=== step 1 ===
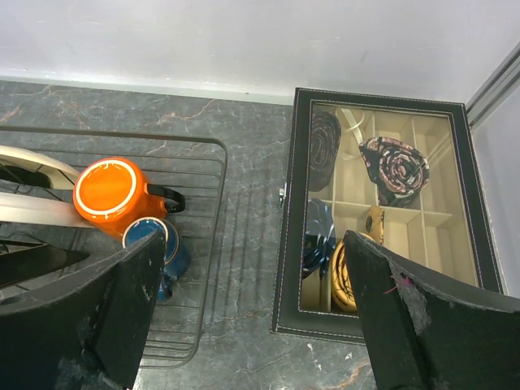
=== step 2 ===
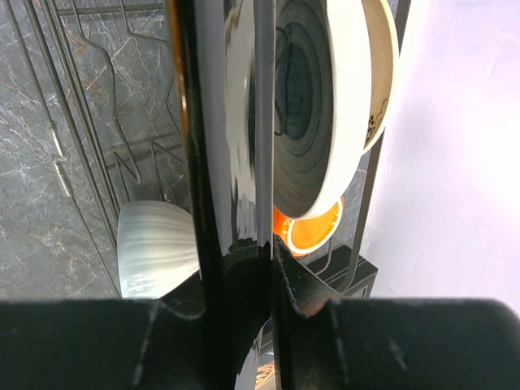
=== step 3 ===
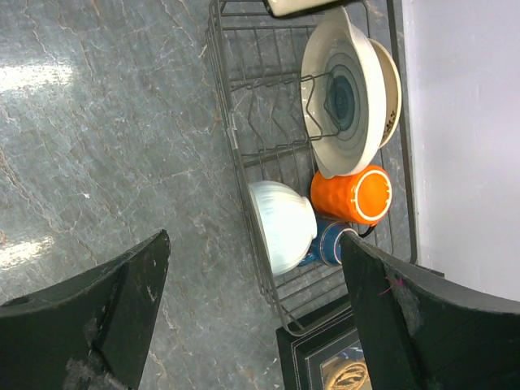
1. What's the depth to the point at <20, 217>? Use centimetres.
Roughly 33 centimetres.
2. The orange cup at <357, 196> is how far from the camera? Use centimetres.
Roughly 42 centimetres.
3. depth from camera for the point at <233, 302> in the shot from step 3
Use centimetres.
Roughly 46 centimetres.
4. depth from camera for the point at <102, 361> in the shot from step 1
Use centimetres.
Roughly 9 centimetres.
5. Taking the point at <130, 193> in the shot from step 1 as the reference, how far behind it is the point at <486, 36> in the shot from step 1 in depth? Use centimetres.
Roughly 8 centimetres.
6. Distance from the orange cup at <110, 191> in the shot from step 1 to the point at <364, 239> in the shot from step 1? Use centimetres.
Roughly 32 centimetres.
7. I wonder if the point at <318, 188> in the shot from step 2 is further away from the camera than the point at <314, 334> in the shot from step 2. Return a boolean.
True
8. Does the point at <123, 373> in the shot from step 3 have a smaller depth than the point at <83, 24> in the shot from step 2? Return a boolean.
True
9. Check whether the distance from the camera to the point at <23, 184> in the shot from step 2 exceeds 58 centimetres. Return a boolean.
False
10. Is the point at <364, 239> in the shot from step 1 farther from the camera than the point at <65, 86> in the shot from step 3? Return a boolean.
False
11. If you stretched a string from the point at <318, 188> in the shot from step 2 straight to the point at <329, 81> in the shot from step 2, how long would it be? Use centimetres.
Roughly 6 centimetres.
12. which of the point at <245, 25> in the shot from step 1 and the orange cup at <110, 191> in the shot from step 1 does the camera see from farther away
The point at <245, 25> in the shot from step 1.
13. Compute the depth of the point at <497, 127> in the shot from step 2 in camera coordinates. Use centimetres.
Roughly 39 centimetres.
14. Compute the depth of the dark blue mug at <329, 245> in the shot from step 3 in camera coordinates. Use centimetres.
Roughly 42 centimetres.
